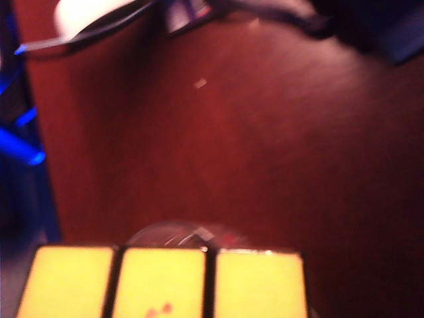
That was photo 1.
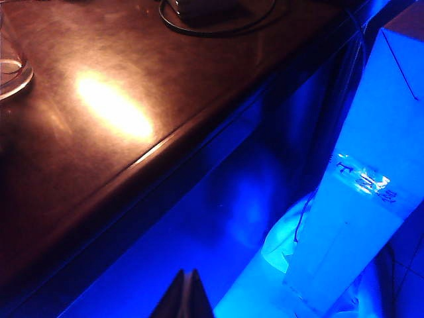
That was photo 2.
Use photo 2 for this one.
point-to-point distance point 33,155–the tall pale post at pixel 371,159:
0.353 m
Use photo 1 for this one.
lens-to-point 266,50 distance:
0.278 m
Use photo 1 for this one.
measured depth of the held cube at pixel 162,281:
0.066 m
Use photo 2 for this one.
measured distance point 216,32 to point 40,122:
0.208 m
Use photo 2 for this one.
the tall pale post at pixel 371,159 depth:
0.366 m
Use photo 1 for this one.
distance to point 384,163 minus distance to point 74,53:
-0.104 m
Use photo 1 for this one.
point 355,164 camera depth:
0.240 m
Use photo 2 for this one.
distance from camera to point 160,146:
0.230 m
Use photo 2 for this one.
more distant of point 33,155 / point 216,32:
point 216,32
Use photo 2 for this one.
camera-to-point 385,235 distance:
0.417 m
